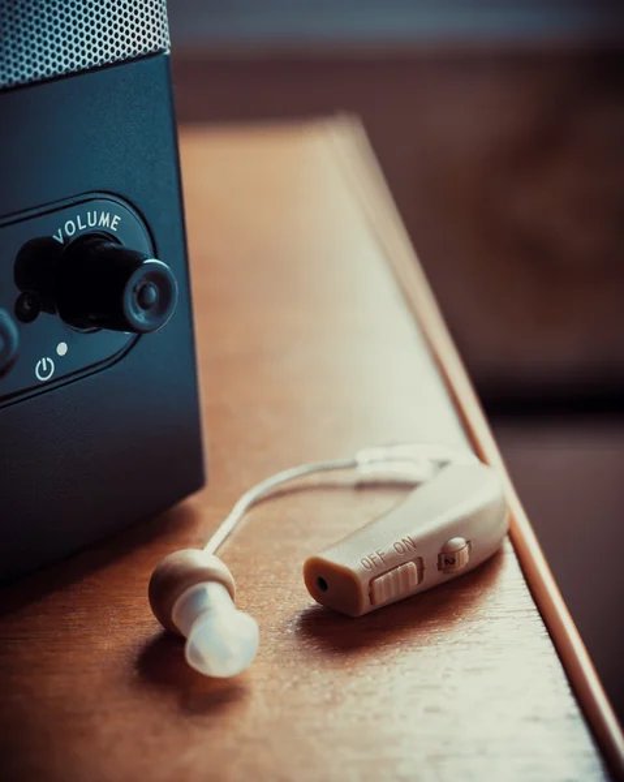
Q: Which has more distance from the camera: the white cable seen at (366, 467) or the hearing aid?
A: The white cable, I'd say.
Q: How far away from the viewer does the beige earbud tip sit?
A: Around 11.1 in.
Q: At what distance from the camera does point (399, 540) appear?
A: 11.6 in, roughly.
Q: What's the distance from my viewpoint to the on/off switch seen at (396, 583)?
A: It's about 11.5 in away.
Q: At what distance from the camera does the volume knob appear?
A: 11.0 in or so.
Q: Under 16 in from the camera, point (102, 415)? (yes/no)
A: Yes
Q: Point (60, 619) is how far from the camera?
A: It's roughly 11.6 in from the lens.
